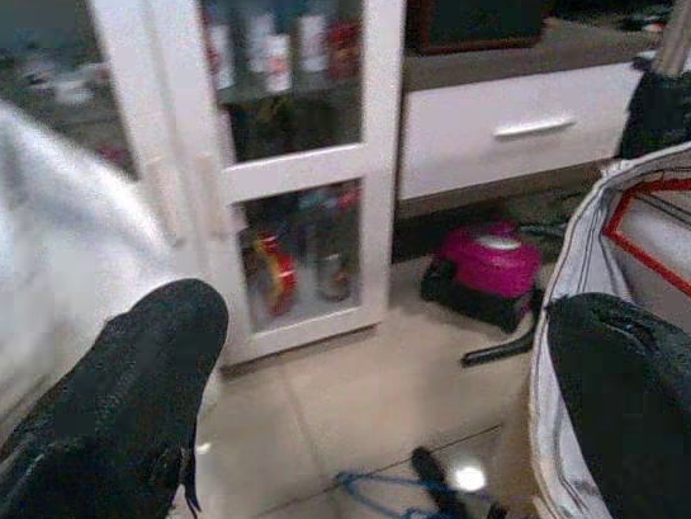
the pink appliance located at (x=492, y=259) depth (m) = 1.087
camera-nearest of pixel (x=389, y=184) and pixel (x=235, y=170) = pixel (x=235, y=170)
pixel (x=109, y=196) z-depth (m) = 0.280
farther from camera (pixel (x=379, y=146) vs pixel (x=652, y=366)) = pixel (x=379, y=146)
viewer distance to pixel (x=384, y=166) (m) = 0.894
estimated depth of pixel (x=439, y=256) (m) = 1.162
